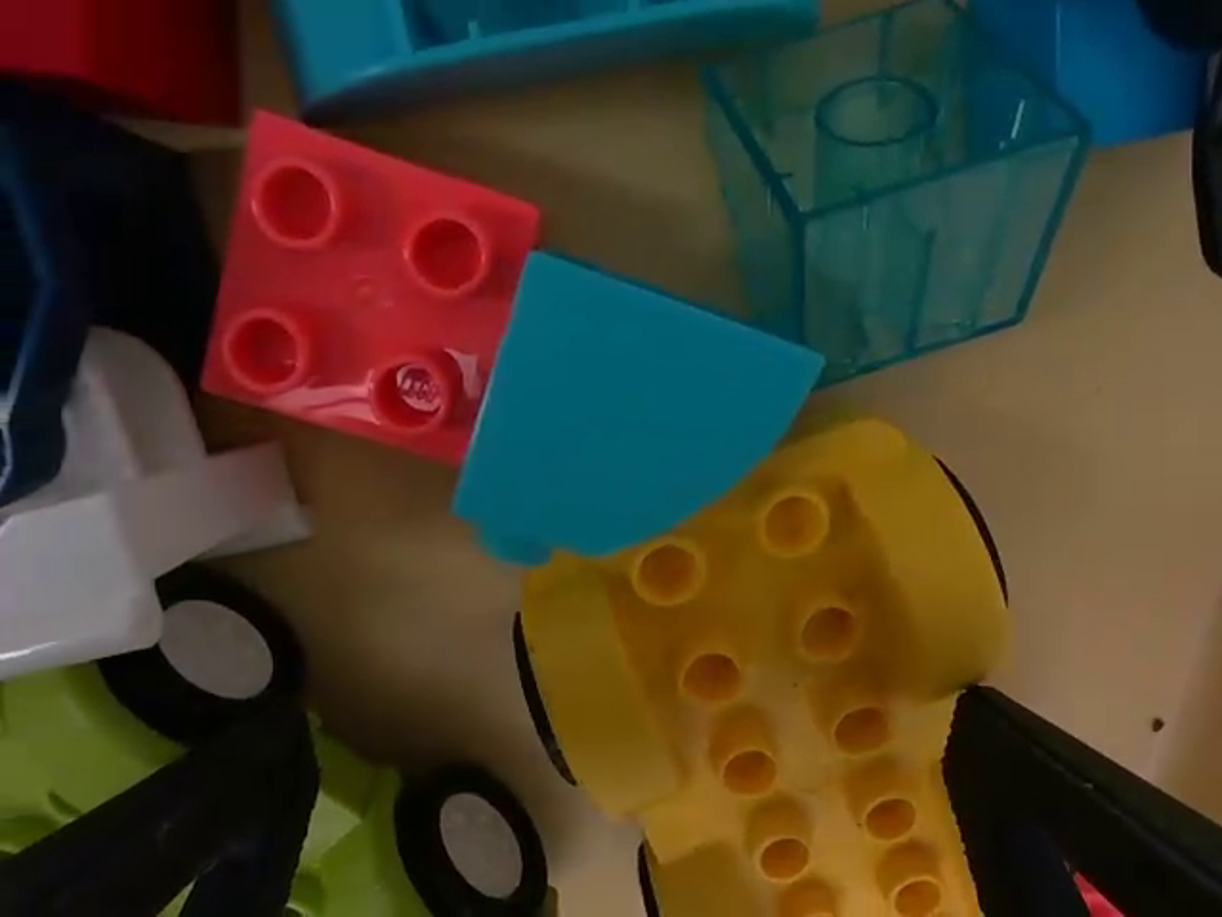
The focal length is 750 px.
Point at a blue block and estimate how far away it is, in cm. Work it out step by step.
Pixel: (634, 402)
Opposite edges: (590, 554), (679, 300)
Span in the image = √((679 - 590)² + (554 - 300)²) = 269 px
Real span ≈ 3.1 cm
Depth = focal length · real span / span in the image = 750 · 3.1 / 269 = 8.6 cm
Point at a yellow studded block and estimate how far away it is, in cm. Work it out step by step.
Pixel: (753, 673)
Opposite edges: (533, 668), (990, 668)
Span in the image = 990 - 533 = 457 px
Real span ≈ 6.2 cm
Depth = focal length · real span / span in the image = 750 · 6.2 / 457 = 10.2 cm
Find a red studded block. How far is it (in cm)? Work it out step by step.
Pixel: (371, 266)
Opposite edges: (315, 421), (401, 162)
Span in the image = √((401 - 315)² + (421 - 162)²) = 273 px
Real span ≈ 3.2 cm
Depth = focal length · real span / span in the image = 750 · 3.2 / 273 = 8.8 cm
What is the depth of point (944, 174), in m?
0.081
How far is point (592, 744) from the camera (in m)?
0.097
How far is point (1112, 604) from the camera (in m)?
0.130
